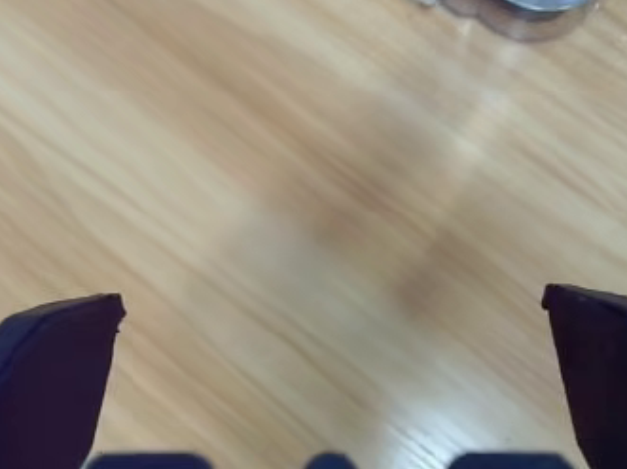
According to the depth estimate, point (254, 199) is 11.7 inches from the camera.
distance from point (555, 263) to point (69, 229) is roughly 9.8 inches
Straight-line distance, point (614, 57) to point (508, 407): 7.3 inches.
